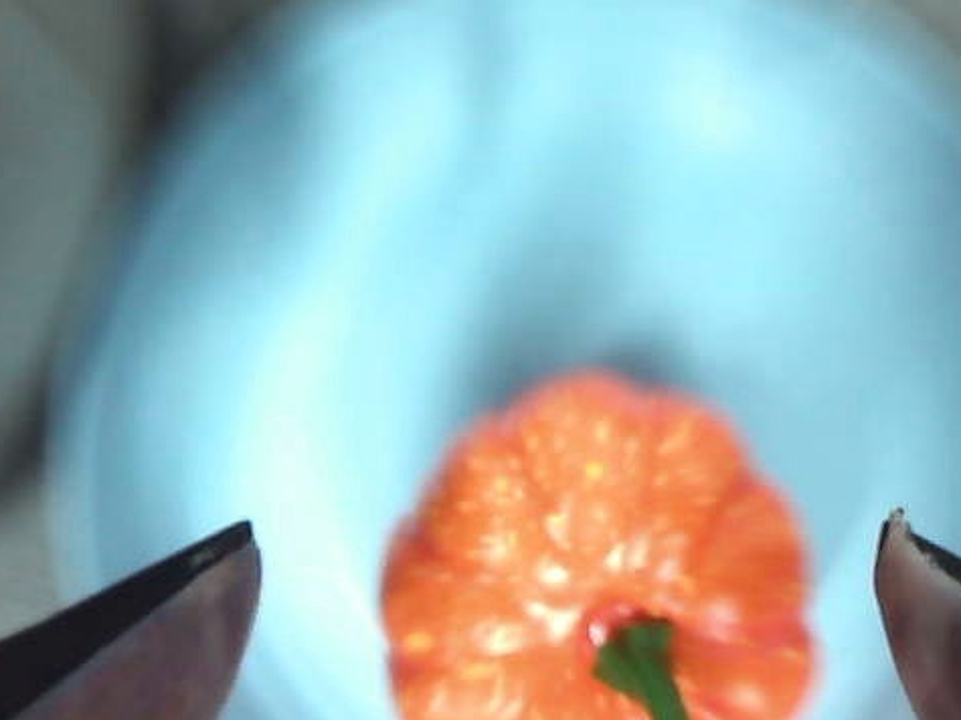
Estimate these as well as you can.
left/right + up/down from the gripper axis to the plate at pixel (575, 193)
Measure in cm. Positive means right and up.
0.1, 3.6
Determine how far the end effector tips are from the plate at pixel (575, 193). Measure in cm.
9.6
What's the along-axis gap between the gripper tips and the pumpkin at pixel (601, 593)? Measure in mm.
7
